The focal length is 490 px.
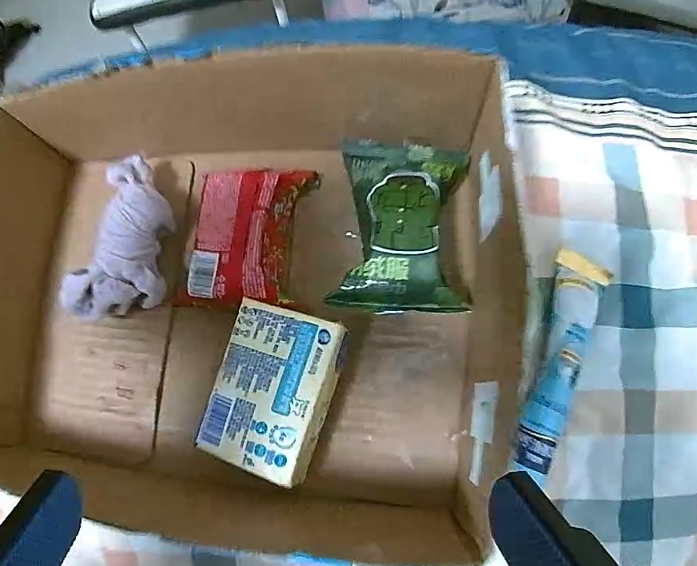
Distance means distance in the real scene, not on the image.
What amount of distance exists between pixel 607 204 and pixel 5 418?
47.4 centimetres

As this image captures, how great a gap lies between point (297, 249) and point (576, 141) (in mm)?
225

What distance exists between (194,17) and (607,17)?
116.7 cm

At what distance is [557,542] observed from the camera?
7.8cm

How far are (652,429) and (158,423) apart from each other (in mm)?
347

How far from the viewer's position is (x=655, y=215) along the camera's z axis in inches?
12.42

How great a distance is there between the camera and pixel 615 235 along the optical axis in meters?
0.32

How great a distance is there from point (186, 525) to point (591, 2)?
1.06 m

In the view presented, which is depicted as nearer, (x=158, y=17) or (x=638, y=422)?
(x=638, y=422)

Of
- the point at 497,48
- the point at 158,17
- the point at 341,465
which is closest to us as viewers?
the point at 341,465

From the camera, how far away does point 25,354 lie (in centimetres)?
32.3

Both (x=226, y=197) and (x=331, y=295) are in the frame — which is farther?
(x=226, y=197)

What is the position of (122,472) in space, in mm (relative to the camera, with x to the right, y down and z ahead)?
(-153, 129, 294)

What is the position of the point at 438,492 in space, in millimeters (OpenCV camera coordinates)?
(59, 129, 286)

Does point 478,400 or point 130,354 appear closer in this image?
point 478,400

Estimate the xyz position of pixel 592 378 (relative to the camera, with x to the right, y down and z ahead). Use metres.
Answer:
(0.165, 0.059, 0.297)

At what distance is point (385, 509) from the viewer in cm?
27.3

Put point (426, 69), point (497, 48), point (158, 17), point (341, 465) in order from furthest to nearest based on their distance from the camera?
point (158, 17) > point (497, 48) > point (341, 465) > point (426, 69)

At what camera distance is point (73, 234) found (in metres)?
0.35

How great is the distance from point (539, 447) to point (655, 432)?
3.81 inches

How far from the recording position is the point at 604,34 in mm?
369

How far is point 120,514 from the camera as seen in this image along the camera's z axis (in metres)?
0.20

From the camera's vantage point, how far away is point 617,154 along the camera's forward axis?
0.33 m
